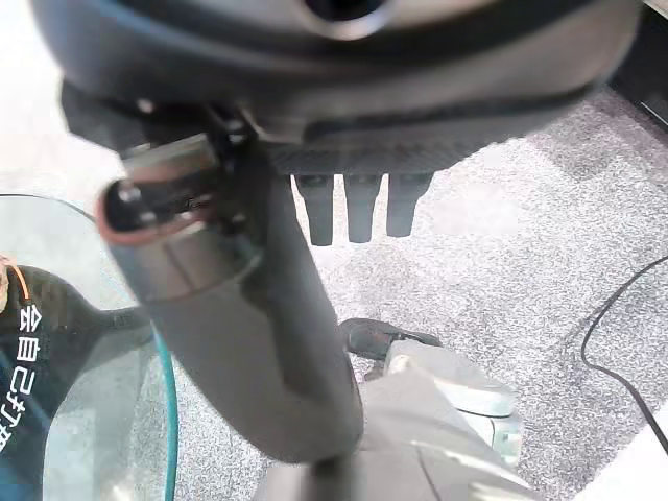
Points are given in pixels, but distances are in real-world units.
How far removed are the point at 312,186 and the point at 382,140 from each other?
55 millimetres

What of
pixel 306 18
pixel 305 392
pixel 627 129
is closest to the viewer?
pixel 306 18

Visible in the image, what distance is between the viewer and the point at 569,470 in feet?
1.665

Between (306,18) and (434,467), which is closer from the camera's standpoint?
(306,18)

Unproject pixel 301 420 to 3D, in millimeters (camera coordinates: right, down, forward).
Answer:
(-8, 41, 81)

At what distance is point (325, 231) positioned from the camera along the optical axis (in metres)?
0.147

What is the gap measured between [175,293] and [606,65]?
8.3 centimetres

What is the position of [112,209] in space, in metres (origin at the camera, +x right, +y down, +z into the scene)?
(-0.039, -0.009, 0.057)

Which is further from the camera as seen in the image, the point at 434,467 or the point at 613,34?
the point at 434,467

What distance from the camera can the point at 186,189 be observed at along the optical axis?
0.055 metres

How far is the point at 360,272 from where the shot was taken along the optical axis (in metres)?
0.630

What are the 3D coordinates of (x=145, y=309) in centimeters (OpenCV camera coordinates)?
(-3.7, 1.0, 6.3)

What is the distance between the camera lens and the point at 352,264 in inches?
25.05

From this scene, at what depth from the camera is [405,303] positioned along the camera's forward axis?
0.605m

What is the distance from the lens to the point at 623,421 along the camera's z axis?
513mm

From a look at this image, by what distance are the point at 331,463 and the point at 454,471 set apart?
0.167 ft

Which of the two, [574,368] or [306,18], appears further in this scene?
[574,368]

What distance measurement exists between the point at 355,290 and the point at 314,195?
1.691ft

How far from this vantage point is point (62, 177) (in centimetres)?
85.0

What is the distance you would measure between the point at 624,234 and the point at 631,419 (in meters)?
0.323

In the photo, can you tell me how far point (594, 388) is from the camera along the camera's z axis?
0.529 meters

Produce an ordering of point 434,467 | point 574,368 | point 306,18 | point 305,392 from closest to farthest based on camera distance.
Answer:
1. point 306,18
2. point 305,392
3. point 434,467
4. point 574,368

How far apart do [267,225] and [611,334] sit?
2.318ft
